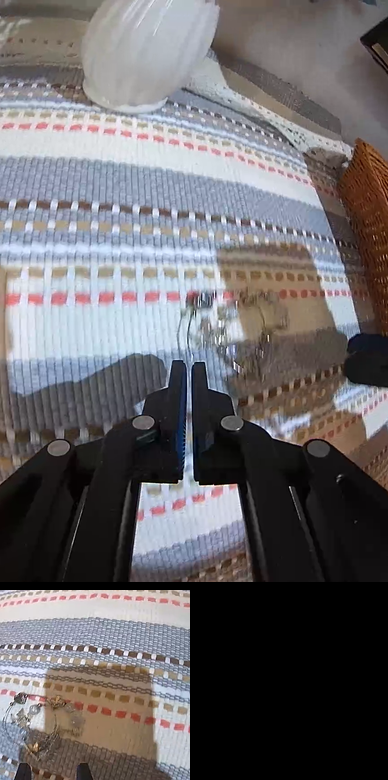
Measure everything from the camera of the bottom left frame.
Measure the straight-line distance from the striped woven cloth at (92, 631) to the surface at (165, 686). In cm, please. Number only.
8.9

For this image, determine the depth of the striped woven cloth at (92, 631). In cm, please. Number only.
20.0

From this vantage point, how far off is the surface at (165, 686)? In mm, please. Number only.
168

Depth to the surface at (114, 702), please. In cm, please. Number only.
17.4

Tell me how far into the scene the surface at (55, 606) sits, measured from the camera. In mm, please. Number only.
224

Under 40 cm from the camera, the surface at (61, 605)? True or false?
True.

